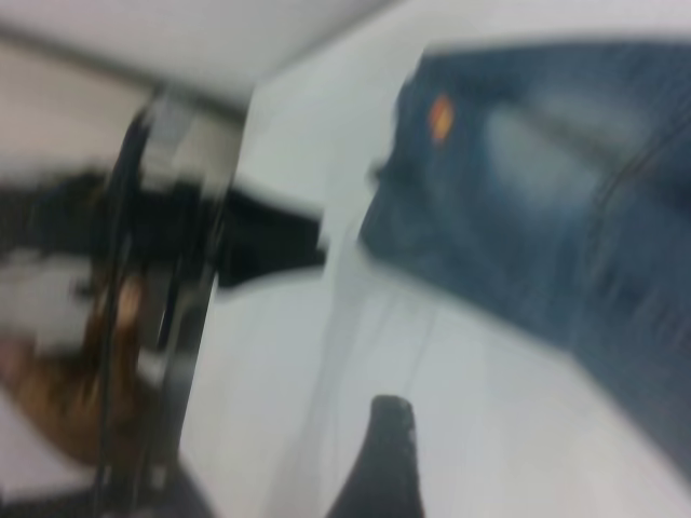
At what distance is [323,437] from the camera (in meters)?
0.613

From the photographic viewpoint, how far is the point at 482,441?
16.54 inches

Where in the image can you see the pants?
(561, 183)

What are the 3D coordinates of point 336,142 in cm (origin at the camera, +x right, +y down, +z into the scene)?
(-0.4, -13.1, 70.3)

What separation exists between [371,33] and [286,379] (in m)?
0.372

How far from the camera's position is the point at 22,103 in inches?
40.06

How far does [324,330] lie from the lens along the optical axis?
648mm

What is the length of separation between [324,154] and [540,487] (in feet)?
1.481

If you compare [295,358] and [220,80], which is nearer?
[295,358]

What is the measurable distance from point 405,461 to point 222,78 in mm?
994

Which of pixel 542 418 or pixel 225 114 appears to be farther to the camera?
pixel 225 114

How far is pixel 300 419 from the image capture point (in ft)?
2.170

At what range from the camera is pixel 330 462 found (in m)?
0.590

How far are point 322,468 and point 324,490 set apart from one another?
19 mm

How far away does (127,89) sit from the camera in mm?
1066

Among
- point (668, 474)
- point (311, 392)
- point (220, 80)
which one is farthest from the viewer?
point (220, 80)

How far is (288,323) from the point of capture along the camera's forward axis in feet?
2.396

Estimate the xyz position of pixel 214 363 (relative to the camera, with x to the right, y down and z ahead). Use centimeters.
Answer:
(-17.9, 14.1, 94.1)
